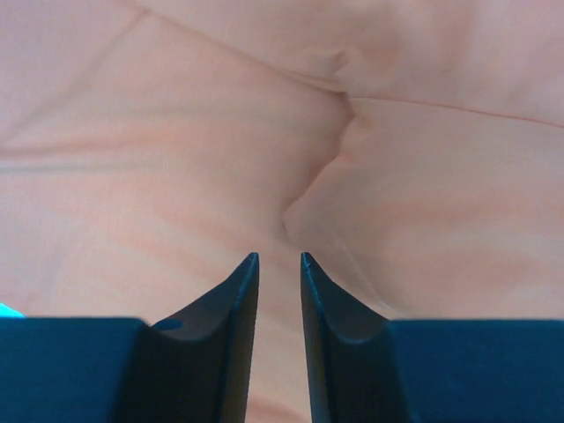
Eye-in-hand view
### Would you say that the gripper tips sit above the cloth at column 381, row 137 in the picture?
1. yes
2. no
2

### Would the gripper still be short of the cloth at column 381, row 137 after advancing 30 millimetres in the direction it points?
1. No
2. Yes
2

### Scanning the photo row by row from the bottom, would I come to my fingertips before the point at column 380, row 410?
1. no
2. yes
1

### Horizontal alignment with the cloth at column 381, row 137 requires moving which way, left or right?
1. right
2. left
1

